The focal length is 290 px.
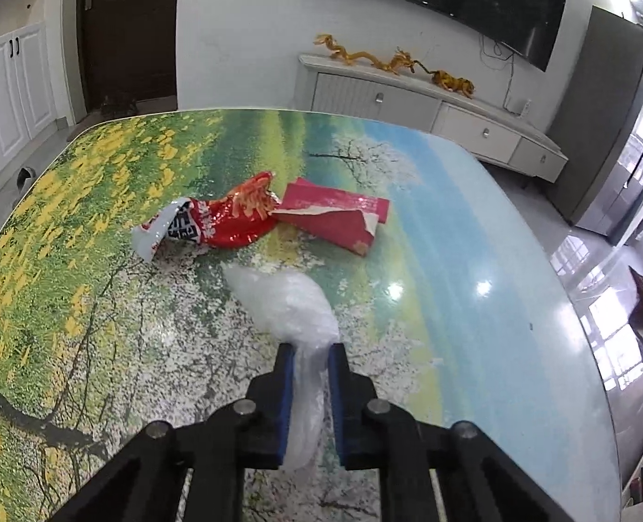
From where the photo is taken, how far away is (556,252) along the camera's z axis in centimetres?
116.7

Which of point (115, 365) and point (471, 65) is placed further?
point (471, 65)

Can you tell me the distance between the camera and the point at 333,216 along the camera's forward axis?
0.17m

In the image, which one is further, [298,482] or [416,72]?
[416,72]

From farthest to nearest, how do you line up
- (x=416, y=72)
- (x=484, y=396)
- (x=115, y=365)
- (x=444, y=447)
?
(x=416, y=72) → (x=484, y=396) → (x=115, y=365) → (x=444, y=447)

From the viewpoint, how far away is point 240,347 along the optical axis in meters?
0.14

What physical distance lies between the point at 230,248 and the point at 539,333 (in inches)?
9.45

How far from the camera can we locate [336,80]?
98.5 centimetres

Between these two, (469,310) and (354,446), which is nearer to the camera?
(354,446)

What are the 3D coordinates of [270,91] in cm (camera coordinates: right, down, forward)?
(-24.6, -85.4, 124.6)

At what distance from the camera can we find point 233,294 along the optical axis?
156mm

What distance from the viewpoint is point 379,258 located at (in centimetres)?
19.5

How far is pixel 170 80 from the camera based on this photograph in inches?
59.41

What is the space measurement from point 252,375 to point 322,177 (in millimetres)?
181

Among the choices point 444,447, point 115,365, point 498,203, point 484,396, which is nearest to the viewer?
point 444,447

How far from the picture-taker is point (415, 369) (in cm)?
14.4

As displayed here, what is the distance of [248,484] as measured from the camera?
9.3 cm

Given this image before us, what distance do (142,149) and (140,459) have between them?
0.995 ft

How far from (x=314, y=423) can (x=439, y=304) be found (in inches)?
4.44

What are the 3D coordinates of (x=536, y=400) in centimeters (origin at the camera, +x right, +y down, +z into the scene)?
(14.7, 9.1, 13.6)

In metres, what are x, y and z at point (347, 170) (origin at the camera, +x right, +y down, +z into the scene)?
(0.025, -0.086, 0.265)

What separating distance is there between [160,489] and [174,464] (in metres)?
0.01

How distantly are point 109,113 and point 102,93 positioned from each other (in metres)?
0.53
